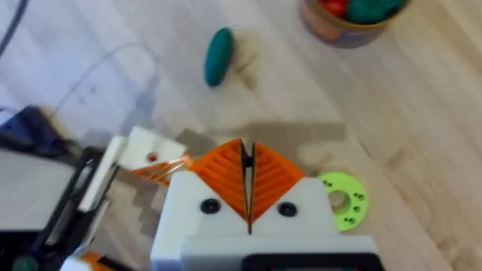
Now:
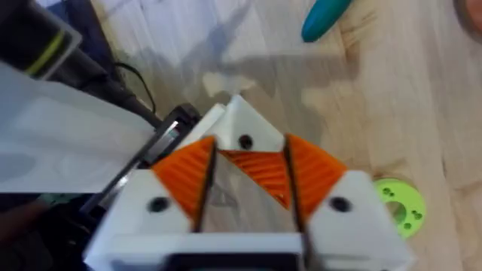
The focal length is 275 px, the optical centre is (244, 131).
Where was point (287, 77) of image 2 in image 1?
[209, 117]
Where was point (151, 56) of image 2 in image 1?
[97, 135]
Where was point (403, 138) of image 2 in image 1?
[320, 135]
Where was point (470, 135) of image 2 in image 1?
[372, 116]
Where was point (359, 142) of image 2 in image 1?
[287, 150]
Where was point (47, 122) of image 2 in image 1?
out of view
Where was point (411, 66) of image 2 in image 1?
[301, 78]
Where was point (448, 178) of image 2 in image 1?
[373, 157]
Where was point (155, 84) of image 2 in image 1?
hidden
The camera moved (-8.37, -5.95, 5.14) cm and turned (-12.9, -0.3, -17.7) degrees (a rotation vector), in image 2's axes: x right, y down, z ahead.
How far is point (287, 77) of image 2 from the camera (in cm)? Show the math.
Same point in image 1: (209, 117)
Lens distortion: small
Without the rotation = (209, 117) rotated by (12.9, 0.3, 17.7) degrees = (225, 44)
Shift in x = 225 - 287 = -62 px
Pixels from centre = 225 - 244 = -19 px
Depth = (focal length * move right - pixels from centre * move ahead) / shift = (275 * (-8.37) - (-19) * 5.14) / (-62) = (-2301.75 - (-97.66)) / (-62) = -2204.09 / (-62) = 35.5 cm
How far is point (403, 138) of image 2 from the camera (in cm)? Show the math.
Same point in image 1: (320, 135)
Lens distortion: small
Without the rotation = (320, 135) rotated by (12.9, 0.3, 17.7) degrees = (327, 97)
Shift in x = 327 - 403 = -76 px
Pixels from centre = 327 - 244 = 83 px
Depth = (focal length * move right - pixels from centre * move ahead) / shift = (275 * (-8.37) - 83 * 5.14) / (-76) = (-2301.75 - 426.62) / (-76) = -2728.37 / (-76) = 35.9 cm
